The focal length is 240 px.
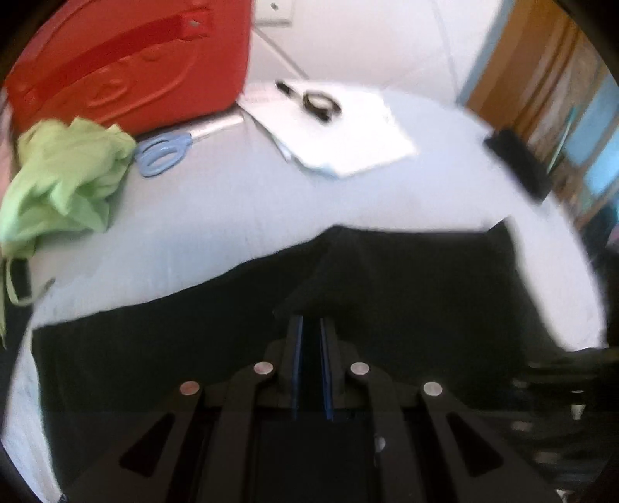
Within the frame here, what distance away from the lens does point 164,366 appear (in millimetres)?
100

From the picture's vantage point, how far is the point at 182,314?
11.5 centimetres

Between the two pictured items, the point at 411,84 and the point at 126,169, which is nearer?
the point at 126,169

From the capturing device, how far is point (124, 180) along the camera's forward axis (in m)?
0.158

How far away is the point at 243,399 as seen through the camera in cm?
6.3

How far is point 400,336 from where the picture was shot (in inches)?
4.77

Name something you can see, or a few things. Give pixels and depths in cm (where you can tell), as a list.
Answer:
- crumpled green garment (66, 181)
- red bag (132, 65)
- black block (518, 163)
- pale table (240, 216): 15.5 cm
- black garment (194, 333): 11.1 cm

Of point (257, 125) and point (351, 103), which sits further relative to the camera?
point (351, 103)

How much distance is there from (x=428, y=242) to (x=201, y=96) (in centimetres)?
24.6

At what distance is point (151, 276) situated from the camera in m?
0.127

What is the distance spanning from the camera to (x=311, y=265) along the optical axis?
0.136m

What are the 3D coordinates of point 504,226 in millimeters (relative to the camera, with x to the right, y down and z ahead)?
(203, -36, 182)

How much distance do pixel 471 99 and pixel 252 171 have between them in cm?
82.4

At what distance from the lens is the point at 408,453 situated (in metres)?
0.040

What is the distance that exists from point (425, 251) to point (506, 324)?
0.093 meters

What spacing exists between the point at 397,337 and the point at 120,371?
0.520ft

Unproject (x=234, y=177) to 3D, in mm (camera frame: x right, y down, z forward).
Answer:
(-57, -66, 171)
